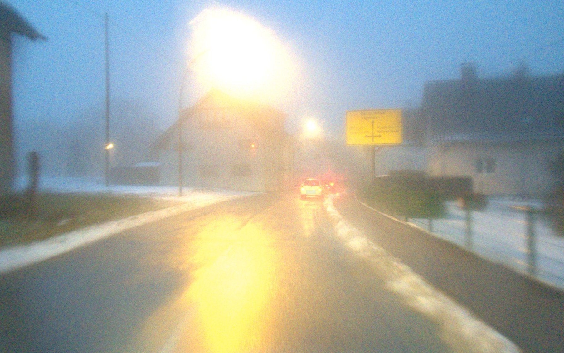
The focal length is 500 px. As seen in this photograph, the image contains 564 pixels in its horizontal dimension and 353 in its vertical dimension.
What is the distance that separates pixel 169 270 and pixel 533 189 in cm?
3332

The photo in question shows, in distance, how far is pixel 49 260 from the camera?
8742 mm

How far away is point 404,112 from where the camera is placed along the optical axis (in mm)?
24720

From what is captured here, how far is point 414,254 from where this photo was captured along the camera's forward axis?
31.0 feet

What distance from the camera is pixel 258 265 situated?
8.39m

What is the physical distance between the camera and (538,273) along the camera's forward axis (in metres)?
7.20

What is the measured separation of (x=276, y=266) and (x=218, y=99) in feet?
146

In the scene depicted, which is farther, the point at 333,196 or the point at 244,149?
the point at 244,149

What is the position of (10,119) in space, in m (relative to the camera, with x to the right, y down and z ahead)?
(-8.28, -1.65, 15.34)

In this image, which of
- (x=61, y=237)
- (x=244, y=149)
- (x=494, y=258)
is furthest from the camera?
(x=244, y=149)

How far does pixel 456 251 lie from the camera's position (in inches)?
370

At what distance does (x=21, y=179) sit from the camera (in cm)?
1395

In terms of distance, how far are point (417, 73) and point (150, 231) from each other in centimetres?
1630

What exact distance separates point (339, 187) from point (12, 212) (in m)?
15.2

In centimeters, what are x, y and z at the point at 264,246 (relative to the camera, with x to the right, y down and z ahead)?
(-38, 140, 1060)

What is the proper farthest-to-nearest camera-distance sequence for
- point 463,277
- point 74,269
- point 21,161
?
point 21,161, point 74,269, point 463,277

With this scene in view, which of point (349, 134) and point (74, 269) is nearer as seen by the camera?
point (74, 269)

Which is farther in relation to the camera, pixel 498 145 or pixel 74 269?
pixel 498 145

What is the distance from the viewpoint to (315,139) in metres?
25.5

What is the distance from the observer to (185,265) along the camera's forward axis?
8.37 metres

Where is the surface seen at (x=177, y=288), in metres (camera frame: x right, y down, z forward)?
(-1.43, 1.47, 6.92)

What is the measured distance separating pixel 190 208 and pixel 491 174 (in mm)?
23391

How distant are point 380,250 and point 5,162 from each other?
11816 mm
